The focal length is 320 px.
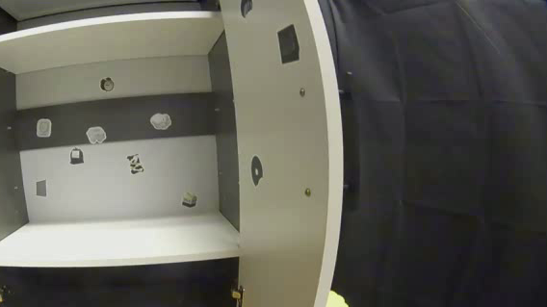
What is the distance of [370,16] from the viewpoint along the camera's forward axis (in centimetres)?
110.0

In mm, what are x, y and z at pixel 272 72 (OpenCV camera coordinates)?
(4, -102, 341)

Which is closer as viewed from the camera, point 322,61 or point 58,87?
point 322,61

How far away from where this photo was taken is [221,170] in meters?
0.695

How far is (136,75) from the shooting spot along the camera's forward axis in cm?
66.7

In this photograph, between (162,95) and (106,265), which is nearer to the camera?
(106,265)

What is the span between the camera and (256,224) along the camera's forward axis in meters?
0.425

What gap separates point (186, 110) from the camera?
2.353 ft

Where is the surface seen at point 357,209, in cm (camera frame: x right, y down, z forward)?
(33.3, 22.2, 113.3)

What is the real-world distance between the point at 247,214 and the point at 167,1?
640 mm

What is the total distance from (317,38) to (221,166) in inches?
19.45

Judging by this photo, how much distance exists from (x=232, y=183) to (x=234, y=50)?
295mm

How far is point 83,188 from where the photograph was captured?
62.2 centimetres

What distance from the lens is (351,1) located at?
115.8cm

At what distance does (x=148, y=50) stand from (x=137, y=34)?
11.3cm

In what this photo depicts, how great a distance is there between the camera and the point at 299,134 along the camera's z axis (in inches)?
11.62

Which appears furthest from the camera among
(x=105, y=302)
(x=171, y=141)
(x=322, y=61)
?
(x=171, y=141)

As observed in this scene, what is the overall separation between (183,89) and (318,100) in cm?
53.2

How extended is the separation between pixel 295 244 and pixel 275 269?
0.069 meters

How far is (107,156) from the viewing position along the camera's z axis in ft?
2.123

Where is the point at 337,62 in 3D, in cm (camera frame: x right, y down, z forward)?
(29.3, -41.8, 121.9)

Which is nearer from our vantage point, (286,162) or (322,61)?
(322,61)

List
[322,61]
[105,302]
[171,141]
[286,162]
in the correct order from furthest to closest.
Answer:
[171,141]
[105,302]
[286,162]
[322,61]
